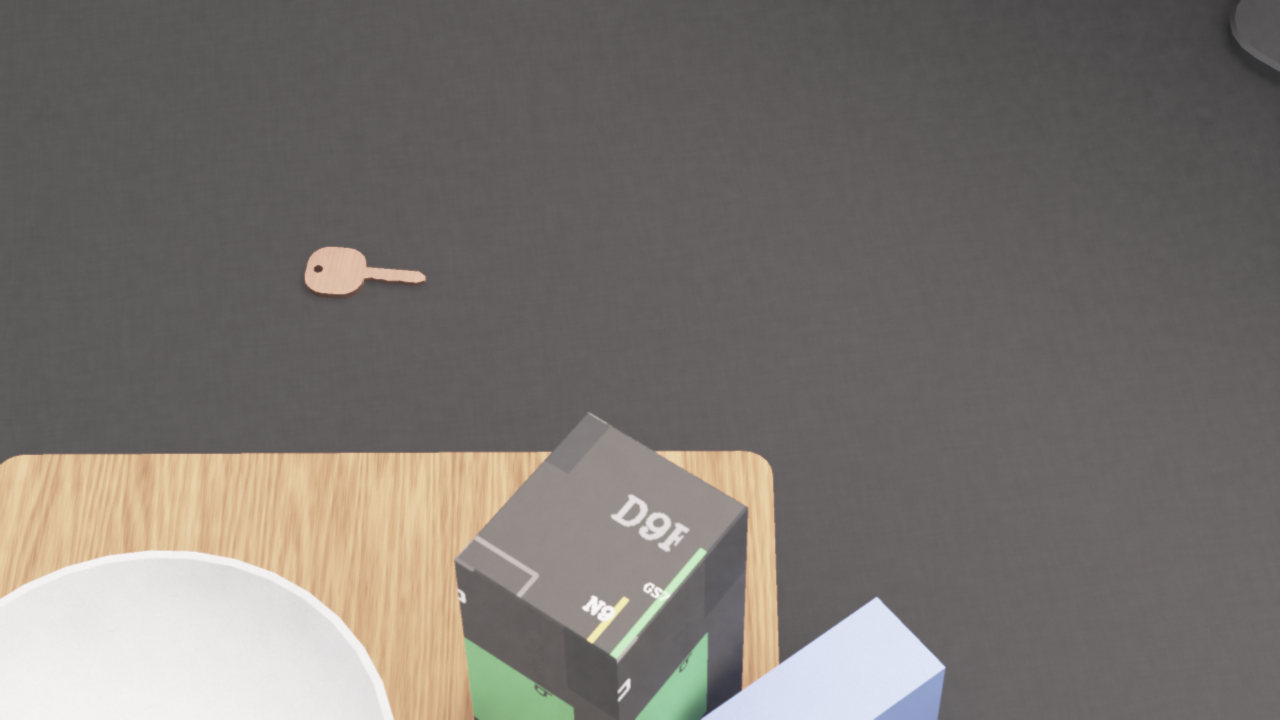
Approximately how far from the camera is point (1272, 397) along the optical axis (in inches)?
41.64

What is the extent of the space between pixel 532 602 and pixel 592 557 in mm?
25

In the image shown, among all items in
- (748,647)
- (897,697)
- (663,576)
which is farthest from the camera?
(748,647)

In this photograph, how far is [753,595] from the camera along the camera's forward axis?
1006 millimetres

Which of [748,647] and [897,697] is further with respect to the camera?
[748,647]

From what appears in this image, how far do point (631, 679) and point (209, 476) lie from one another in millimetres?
250

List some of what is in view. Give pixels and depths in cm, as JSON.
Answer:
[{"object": "key", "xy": [349, 273], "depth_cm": 109.7}]

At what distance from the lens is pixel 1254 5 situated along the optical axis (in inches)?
46.06

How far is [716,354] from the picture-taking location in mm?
1074

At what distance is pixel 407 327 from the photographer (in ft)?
3.56

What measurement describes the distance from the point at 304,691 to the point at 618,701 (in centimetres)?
15.5

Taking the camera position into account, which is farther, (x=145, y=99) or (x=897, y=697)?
(x=145, y=99)

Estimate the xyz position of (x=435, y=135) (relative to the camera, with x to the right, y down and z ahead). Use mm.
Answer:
(-86, -95, 1144)

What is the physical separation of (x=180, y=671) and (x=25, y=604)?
0.06 meters

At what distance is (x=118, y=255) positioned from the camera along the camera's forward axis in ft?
3.63

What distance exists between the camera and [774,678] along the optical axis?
3.028ft

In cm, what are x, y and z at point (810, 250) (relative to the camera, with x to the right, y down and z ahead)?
(6.9, -4.5, 110.5)

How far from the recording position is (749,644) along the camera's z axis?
0.99 metres
